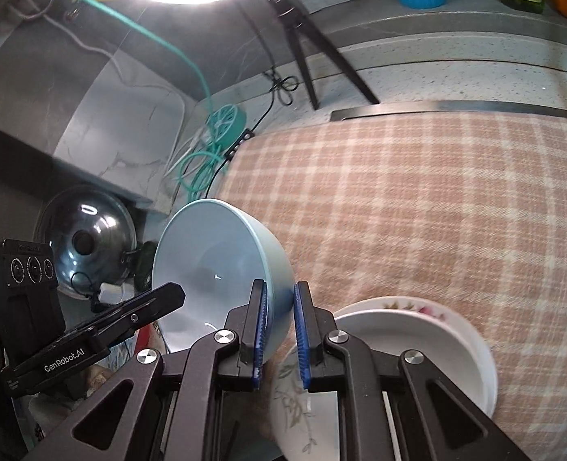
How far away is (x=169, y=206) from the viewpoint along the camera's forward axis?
1.831 ft

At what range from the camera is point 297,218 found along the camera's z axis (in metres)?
0.301

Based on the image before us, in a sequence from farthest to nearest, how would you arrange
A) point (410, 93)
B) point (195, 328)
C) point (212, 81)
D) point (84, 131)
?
point (212, 81) > point (84, 131) > point (410, 93) > point (195, 328)

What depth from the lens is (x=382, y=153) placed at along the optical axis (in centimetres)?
25.9

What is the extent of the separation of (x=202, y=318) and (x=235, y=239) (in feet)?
0.219

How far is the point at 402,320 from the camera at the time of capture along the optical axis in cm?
15.7

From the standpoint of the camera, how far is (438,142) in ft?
0.728

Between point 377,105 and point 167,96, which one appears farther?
point 167,96

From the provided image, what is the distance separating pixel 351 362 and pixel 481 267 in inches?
7.19

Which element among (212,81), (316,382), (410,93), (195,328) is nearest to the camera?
(316,382)

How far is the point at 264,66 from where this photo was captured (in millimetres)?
421

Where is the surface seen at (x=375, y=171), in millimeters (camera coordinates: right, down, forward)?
(102, -64, 258)

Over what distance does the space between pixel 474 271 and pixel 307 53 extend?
16.50 inches

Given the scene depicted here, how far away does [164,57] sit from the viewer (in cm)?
41.9

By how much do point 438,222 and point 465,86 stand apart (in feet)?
0.741

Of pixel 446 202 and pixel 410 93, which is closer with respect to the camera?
pixel 446 202

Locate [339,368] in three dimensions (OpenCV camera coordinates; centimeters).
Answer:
(1.8, 4.3, 6.9)

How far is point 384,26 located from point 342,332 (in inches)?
16.04

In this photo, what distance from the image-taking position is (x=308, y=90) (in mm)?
349

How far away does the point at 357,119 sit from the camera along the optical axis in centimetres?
30.0

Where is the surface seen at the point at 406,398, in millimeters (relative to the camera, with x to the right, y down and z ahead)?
(36, 49, 54)

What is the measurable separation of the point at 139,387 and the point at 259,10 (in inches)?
18.09
